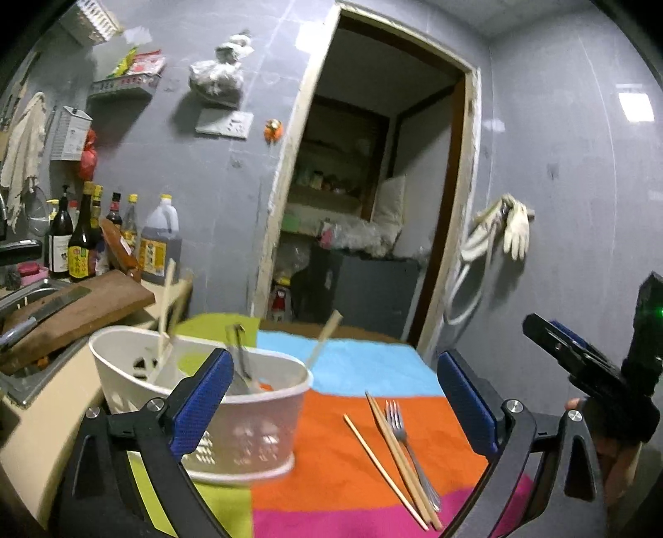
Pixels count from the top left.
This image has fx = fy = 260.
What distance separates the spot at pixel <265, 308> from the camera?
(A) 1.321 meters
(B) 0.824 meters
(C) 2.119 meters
B
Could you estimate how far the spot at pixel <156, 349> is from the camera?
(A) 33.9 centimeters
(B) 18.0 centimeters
B
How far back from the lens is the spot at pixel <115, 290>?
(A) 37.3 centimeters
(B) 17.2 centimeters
A
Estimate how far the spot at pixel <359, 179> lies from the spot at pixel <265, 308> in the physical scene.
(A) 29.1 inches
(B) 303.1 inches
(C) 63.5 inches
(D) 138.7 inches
C
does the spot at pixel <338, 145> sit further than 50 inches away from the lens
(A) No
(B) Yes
B
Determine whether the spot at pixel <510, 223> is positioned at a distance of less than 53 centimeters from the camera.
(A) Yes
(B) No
B
